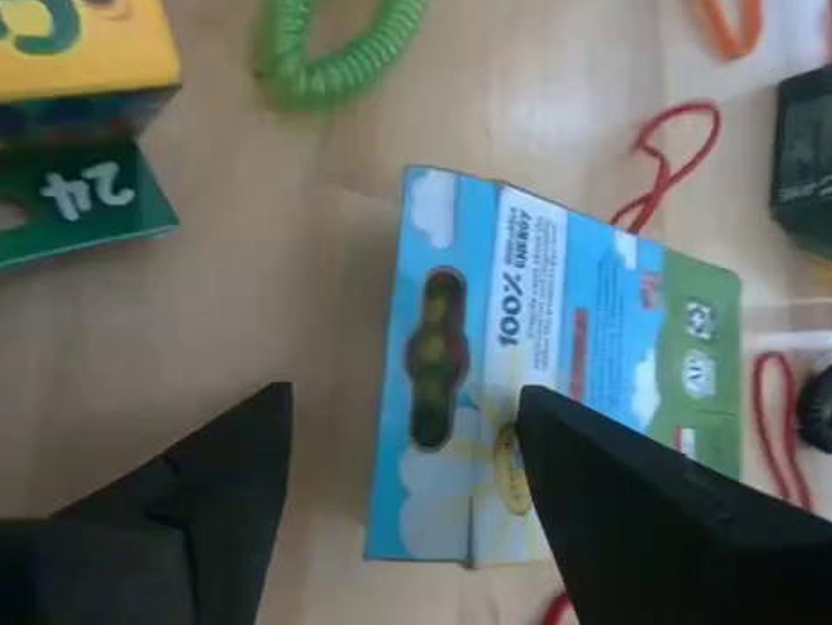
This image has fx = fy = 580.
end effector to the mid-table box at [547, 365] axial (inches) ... 0.4
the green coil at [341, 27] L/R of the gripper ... left
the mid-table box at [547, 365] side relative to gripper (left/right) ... right
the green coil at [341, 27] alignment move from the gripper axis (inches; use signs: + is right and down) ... [-0.6, -2.7]
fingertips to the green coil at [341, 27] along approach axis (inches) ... 1.8
